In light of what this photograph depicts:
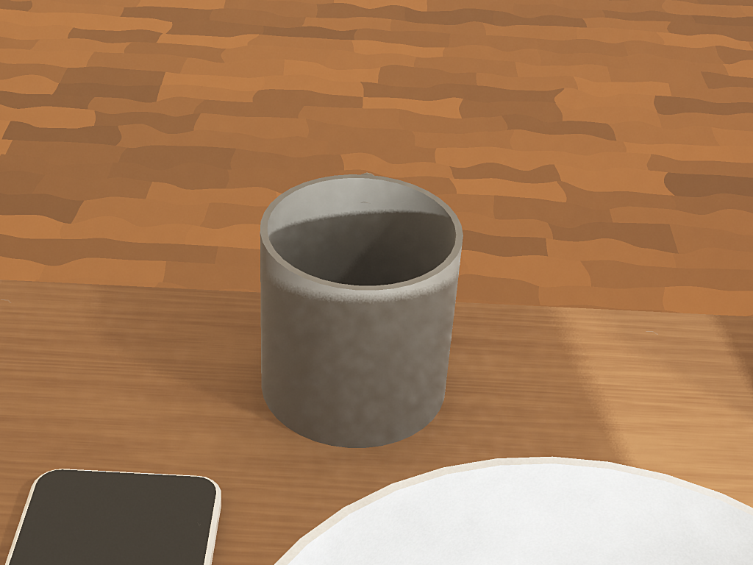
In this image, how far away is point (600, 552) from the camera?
391 mm

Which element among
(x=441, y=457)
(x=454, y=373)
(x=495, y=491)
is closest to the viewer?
(x=495, y=491)

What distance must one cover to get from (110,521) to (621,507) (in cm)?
21.2

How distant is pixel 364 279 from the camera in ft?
1.908

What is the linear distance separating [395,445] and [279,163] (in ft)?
4.739

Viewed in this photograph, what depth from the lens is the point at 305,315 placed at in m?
0.496

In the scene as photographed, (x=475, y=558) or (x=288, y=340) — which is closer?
(x=475, y=558)

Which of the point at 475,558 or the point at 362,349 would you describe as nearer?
the point at 475,558

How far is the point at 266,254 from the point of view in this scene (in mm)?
501

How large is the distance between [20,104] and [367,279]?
161.9 centimetres

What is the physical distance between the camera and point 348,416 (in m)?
0.522

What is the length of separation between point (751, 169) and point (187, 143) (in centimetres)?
93.4

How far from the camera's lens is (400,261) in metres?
0.569

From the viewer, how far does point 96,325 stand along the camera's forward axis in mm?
591

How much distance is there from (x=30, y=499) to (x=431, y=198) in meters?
0.212

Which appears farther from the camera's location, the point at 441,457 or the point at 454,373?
the point at 454,373

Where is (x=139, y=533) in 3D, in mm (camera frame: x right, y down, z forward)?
(-94, 99, 478)

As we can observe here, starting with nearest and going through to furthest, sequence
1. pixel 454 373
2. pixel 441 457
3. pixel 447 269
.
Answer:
pixel 447 269 → pixel 441 457 → pixel 454 373

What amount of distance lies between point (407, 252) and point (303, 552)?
9.58 inches

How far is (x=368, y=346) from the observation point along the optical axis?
498 millimetres

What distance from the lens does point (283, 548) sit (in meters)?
0.486

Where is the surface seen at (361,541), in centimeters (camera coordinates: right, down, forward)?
(-0.5, 7.7, 36.1)

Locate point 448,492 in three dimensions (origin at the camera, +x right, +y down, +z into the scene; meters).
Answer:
(0.022, 0.064, 0.370)
